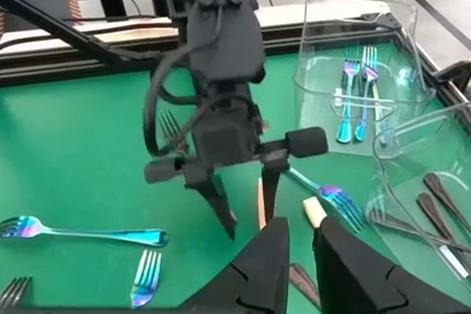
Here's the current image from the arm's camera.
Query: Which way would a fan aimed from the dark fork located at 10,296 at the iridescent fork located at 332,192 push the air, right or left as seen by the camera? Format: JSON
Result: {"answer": "right"}
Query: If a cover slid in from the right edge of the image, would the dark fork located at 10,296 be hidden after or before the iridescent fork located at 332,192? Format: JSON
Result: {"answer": "after"}
